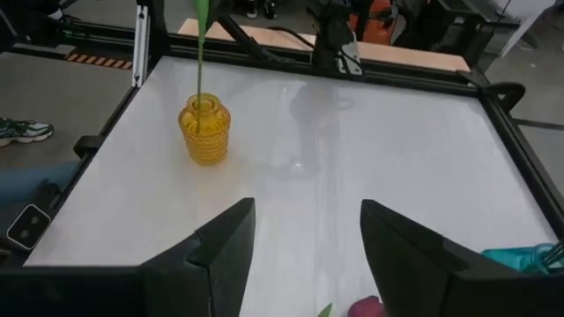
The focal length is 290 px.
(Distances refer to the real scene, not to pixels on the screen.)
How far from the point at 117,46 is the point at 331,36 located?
0.463 metres

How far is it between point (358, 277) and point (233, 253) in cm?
33.3

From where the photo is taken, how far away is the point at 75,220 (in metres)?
0.370

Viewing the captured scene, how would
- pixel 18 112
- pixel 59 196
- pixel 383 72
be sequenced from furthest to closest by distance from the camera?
pixel 18 112
pixel 383 72
pixel 59 196

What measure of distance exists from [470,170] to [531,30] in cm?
375.8

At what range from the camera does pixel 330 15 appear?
547mm

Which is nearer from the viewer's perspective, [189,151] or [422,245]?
[422,245]

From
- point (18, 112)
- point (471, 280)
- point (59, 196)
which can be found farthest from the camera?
point (18, 112)

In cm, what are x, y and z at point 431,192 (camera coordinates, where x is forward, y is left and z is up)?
(46.0, -24.1, -5.3)

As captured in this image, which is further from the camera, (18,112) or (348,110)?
(18,112)

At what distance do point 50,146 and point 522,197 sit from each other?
6.220ft

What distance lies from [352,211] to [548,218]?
31.9cm

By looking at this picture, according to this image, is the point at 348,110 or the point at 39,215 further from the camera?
the point at 348,110

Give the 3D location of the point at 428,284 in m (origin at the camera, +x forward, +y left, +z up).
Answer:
(0.065, -0.033, -0.029)

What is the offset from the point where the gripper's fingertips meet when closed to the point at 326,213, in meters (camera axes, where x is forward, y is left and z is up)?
(0.306, -0.052, -0.060)

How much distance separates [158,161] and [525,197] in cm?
60.6

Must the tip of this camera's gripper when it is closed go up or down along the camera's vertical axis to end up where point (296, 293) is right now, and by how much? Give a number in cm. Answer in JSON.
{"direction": "down", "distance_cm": 14.3}

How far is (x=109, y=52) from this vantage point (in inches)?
24.66

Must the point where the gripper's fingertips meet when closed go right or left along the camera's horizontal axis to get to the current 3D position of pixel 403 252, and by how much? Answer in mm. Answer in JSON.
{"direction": "right", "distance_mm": 21}

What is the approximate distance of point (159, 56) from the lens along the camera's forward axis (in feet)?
2.017

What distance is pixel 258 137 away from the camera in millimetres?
497

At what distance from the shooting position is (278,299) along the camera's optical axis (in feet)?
1.097

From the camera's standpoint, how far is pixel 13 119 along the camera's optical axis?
61.12 inches

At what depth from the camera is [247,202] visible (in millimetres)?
99

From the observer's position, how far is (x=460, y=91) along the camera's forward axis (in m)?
0.637

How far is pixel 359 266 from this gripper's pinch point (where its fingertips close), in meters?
0.302

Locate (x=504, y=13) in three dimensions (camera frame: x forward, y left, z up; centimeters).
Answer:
(189.8, -149.2, 98.6)
